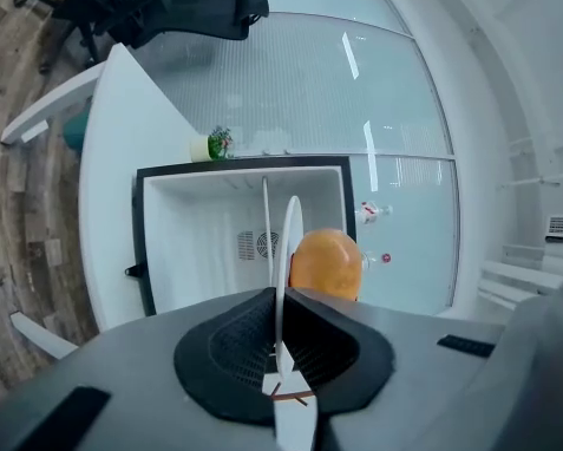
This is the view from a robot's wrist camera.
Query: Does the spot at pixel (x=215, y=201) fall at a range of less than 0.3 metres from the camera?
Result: No.
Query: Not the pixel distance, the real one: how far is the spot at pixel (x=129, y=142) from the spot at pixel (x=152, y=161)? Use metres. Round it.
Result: 0.10 metres.
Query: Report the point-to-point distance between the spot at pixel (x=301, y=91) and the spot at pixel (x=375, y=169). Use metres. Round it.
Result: 0.57 metres.
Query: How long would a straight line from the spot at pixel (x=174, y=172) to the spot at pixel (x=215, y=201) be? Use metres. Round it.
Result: 0.20 metres.
